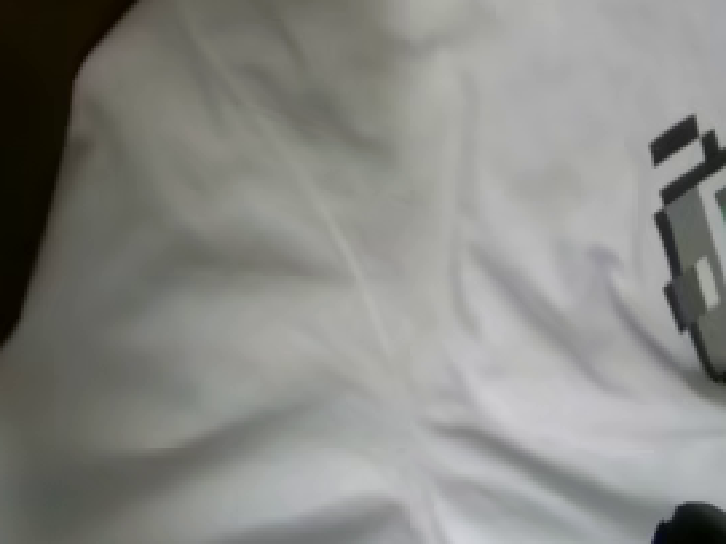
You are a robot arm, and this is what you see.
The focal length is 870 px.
Now find how far the point at (322, 1) is from the point at (274, 472). Measure in cm. Digits only.
13.6
For the point at (697, 97) and the point at (271, 242), which is farther from the camera?
point at (697, 97)
Give the depth of the point at (330, 186) relative to the camera. Measure in cm. Digits only.
25.6
Can you tell me which is farther away, the point at (657, 30) or the point at (204, 456)?
point at (657, 30)
Work out how far the point at (274, 472) is from the camera's viewpoint. Measure in cm. Digits only.
25.1
Determine the distance from the point at (271, 242) to the point at (697, 97). Measure in cm. Digits only.
17.6
How far off is the point at (322, 1) from whoever took this picture? Measure in cm. Digits only.
24.8
